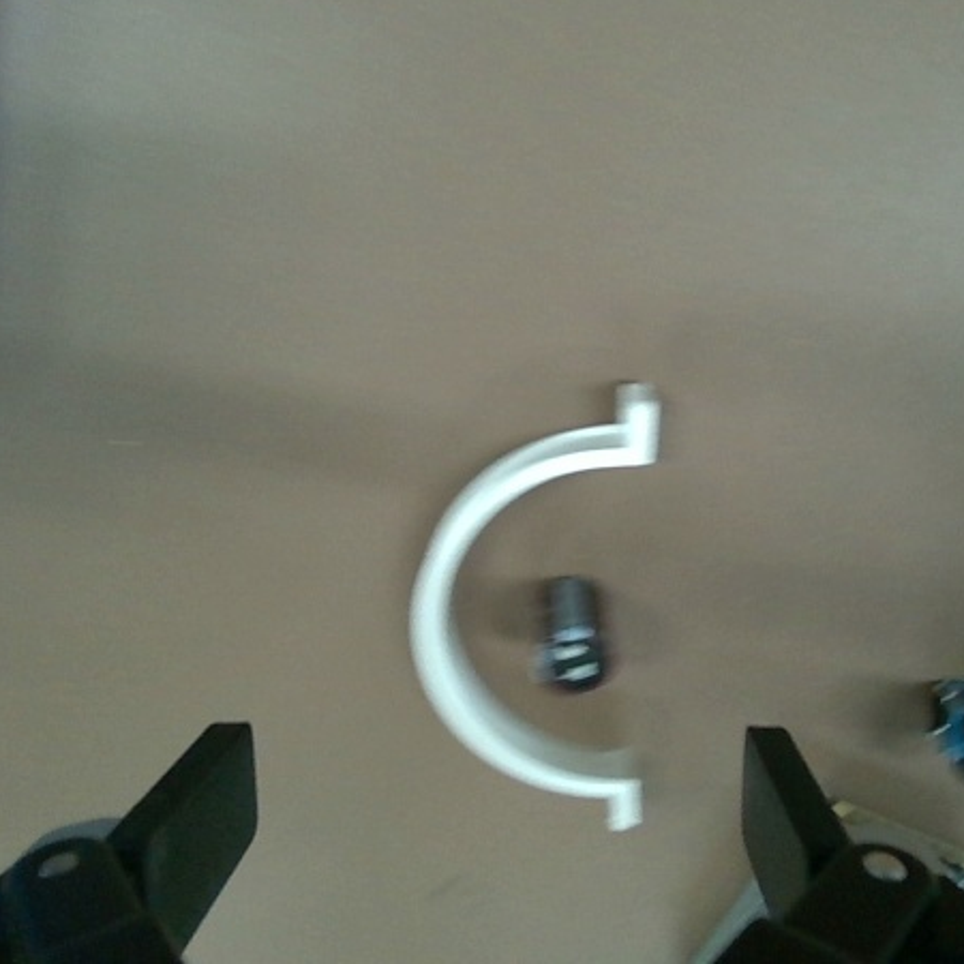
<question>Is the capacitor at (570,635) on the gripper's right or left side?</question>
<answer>right</answer>
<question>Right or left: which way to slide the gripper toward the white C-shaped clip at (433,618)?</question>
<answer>left</answer>
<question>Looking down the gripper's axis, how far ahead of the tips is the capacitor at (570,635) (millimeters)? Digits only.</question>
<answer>148</answer>
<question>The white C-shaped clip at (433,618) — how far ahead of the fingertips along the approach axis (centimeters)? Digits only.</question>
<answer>16.9</answer>
